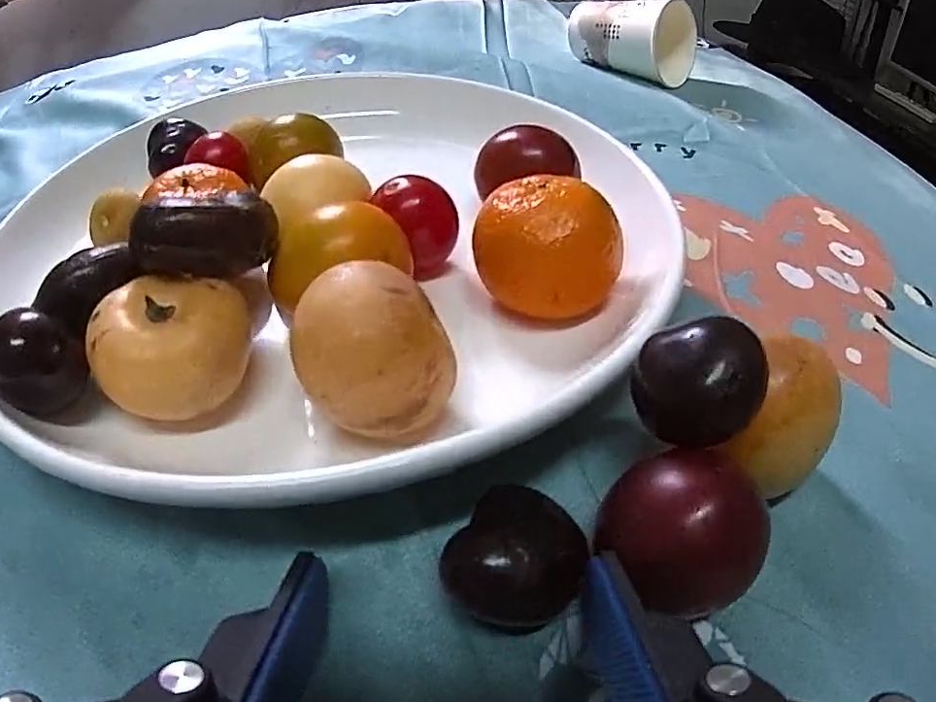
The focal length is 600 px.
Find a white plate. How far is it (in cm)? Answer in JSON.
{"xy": [592, 378], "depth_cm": 12.6}
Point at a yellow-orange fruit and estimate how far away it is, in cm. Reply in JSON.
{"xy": [792, 417], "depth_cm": 12.2}
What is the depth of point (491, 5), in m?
0.485
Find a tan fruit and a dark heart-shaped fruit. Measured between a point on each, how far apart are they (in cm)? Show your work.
Tan fruit: pixel (374, 347), depth ≈ 12.4 cm
Dark heart-shaped fruit: pixel (512, 564), depth ≈ 11.4 cm
Difference in the image plane ≈ 5.2 cm
Depth difference = 12.4 - 11.4 = 1.0 cm
Distance = sqrt(difference in the image plane^2 + depth difference^2) = sqrt(5.2^2 + 1.0^2) = 5.3 cm
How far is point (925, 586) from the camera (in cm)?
12.7
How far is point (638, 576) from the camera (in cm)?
11.0
